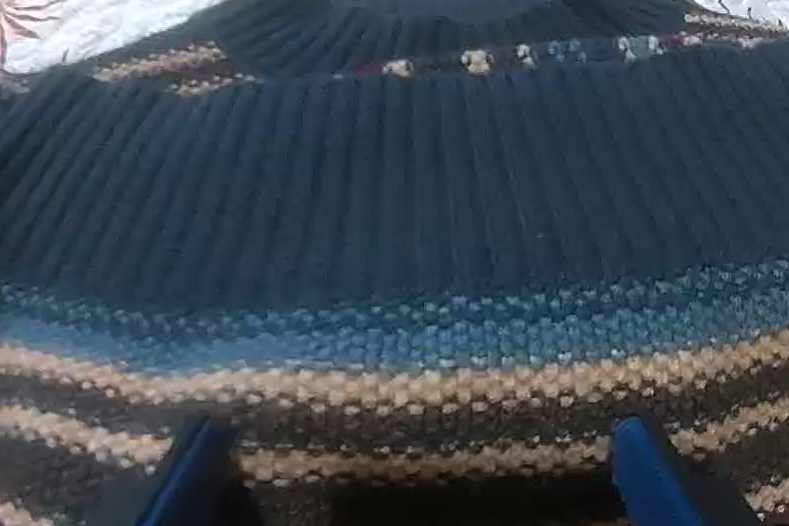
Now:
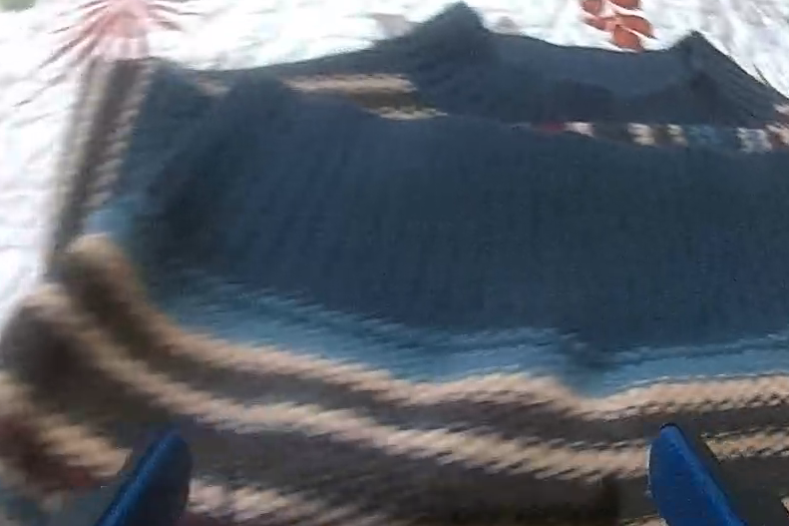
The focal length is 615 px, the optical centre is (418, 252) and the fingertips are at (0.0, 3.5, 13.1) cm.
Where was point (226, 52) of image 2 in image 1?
[69, 51]
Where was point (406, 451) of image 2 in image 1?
[122, 452]
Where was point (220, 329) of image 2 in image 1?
out of view
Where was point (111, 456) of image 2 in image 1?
out of view
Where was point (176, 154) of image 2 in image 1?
out of view
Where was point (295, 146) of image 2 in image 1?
[84, 135]
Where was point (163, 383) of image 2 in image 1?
out of view
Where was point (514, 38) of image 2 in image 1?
out of view
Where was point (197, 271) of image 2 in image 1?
out of view
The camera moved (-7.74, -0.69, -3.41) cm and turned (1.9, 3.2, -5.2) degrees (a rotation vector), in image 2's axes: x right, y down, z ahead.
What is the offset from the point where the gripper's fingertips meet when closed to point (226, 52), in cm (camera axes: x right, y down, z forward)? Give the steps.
Match in image 1: (69, 51)
Lens distortion: too large to triangulate
Estimated depth ≈ 27.7 cm
Right of the camera ≈ -9.3 cm
Down from the camera ≈ -9.7 cm
From the fingertips = (right, down, depth) - fingertips = (-9.3, -9.7, 27.7) - (0.0, 3.5, 13.1) = (-9.3, -13.2, 14.6) cm
If I closed now, would that point be between the fingertips? no
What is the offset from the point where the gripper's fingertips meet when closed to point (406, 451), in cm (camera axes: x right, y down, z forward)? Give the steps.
Match in image 1: (122, 452)
Lens distortion: too large to triangulate
Estimated depth ≈ 15.4 cm
Right of the camera ≈ -0.3 cm
Down from the camera ≈ 5.2 cm
From the fingertips = (right, down, depth) - fingertips = (-0.3, 5.2, 15.4) - (0.0, 3.5, 13.1) = (-0.3, 1.7, 2.3) cm
If I closed now, would that point be between the fingertips? no
